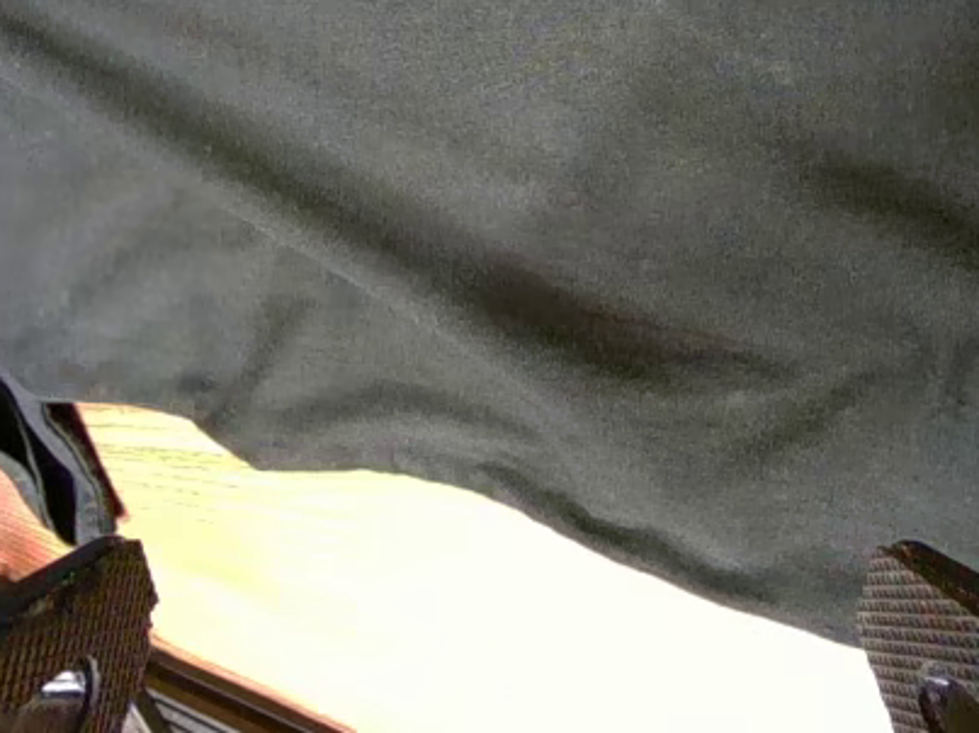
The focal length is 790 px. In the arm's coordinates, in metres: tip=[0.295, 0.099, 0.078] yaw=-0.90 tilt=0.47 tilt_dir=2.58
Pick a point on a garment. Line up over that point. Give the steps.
Garment: at (688, 202)
Where the gripper would land: (693, 253)
Error right in the picture ≈ -0.003 m
Error up in the picture ≈ 0.011 m
Picture right, in the arm's axes = (cos(yaw), sin(yaw)) = (cos(-0.90), sin(-0.90)) = (0.622, -0.783)
Picture up, in the arm's axes = (-sin(yaw), cos(yaw)) = (0.783, 0.622)
Move = error right × picture right + error up × picture up = -0.003 × (0.622, -0.783) + 0.011 × (0.783, 0.622) = (0.007, 0.009) m
New position = tip + move = (0.295, 0.099) + (0.007, 0.009) = (0.302, 0.108) m
Distance to move = √(0.007² + 0.009²) = 0.011 m
Lined up before moving (within 0.02 m)? 0.011 < 0.02, so yes
